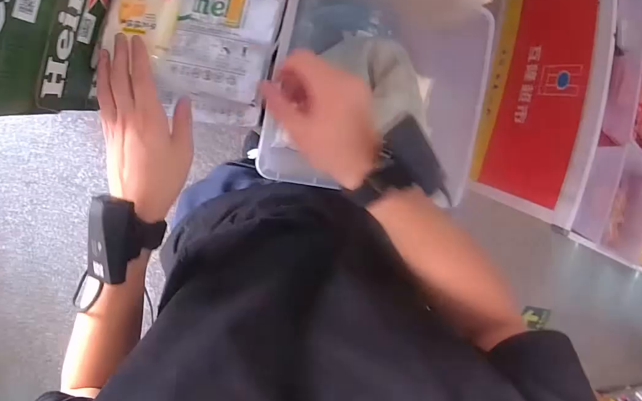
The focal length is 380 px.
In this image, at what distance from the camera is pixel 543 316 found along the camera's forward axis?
6.804ft

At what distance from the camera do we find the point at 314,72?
0.321m

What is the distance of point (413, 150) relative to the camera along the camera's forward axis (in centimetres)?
31.2

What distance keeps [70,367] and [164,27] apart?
361 millimetres

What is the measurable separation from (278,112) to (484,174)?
49.66 inches

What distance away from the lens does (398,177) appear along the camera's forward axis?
1.036 ft

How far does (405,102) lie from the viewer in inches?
19.11

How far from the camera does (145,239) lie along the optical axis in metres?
0.293

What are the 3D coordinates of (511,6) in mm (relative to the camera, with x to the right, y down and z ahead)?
(871, -861, 1374)

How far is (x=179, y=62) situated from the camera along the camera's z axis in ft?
1.170

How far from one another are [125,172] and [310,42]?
1.187 ft

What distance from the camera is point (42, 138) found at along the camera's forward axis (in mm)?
1274

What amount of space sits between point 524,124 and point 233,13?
4.120 ft

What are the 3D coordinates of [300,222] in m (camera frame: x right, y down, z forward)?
(-0.023, 0.024, 0.415)

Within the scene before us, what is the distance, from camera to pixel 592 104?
92.5 centimetres

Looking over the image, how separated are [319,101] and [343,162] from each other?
0.059 m

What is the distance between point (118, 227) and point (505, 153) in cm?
140.8

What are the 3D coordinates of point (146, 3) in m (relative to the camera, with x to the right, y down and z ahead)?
(-0.167, -0.196, 0.307)
